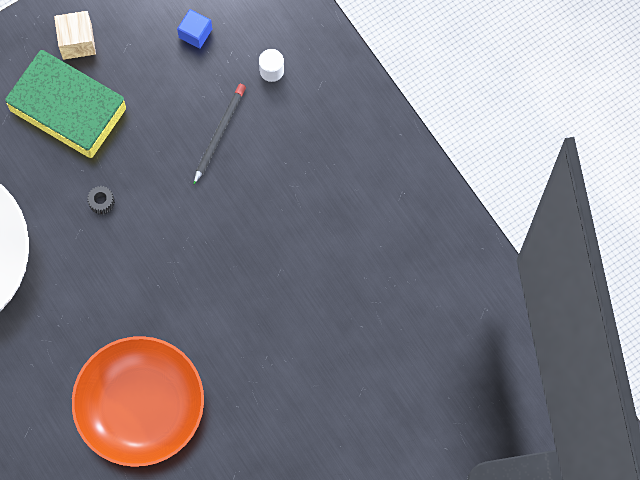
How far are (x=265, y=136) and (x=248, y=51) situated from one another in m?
0.105

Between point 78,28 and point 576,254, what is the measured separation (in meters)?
0.732

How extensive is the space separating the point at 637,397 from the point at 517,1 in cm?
69.0

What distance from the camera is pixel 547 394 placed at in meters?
1.696

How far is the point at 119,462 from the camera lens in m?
1.789

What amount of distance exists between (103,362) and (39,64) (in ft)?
1.144

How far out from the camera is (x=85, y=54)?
1957 mm

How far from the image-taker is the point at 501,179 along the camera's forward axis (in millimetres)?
2772

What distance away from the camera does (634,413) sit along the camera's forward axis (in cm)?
134.9

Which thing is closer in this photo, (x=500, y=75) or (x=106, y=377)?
(x=106, y=377)

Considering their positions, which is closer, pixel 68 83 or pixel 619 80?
pixel 68 83

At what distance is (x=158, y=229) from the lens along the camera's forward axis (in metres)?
1.901

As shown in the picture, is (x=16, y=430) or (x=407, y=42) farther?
(x=407, y=42)

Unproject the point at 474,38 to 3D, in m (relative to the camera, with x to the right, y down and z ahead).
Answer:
(0.255, -0.333, 2.844)

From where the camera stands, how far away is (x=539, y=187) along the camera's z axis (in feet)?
9.082

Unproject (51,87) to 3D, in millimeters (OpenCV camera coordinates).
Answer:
(-299, -170, 1916)

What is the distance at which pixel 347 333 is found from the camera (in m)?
1.867
